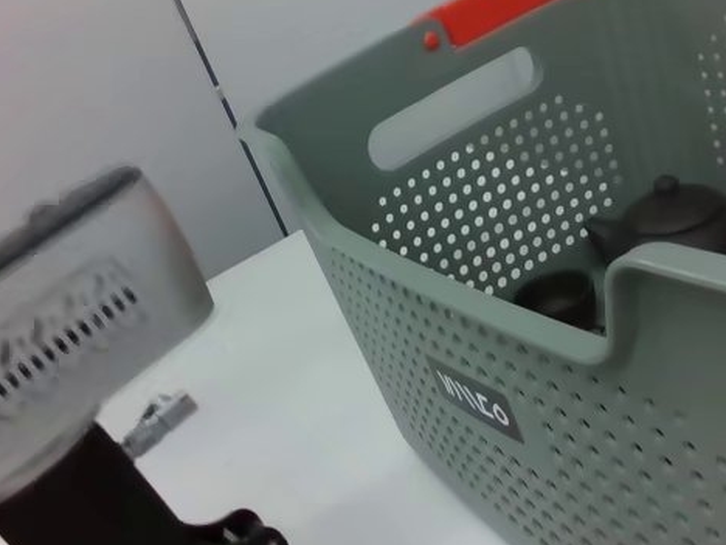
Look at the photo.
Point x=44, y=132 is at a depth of 89.7 cm.
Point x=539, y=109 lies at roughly 52.3 cm from the camera.
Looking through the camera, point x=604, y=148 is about 54.2 cm away.
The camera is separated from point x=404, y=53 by 48.4 cm.
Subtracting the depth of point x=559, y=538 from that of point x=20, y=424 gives -8.7 cm.
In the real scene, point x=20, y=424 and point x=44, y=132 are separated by 70.0 cm, point to point.
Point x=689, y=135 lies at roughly 53.4 cm from the camera.
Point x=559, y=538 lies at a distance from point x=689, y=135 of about 28.6 cm.
